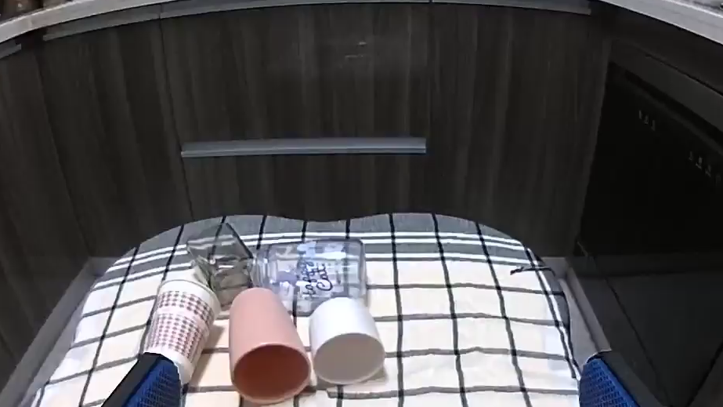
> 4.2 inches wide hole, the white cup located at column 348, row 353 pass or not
Yes.
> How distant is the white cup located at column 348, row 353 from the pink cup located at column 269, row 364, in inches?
3.1
